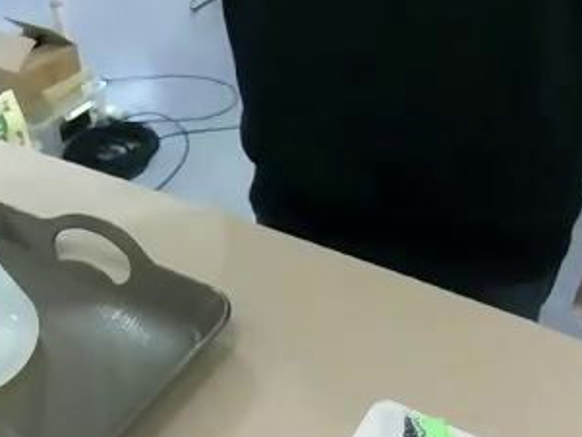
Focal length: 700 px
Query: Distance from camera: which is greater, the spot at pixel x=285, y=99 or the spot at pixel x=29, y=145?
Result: The spot at pixel x=29, y=145.
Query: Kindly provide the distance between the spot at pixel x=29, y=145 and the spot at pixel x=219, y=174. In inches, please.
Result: 23.7 inches.
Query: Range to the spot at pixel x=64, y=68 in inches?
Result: 87.2 inches.
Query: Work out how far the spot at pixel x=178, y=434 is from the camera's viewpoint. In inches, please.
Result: 16.2 inches.
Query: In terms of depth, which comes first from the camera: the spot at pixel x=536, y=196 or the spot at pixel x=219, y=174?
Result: The spot at pixel x=536, y=196.
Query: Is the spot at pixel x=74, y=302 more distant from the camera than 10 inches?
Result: Yes.
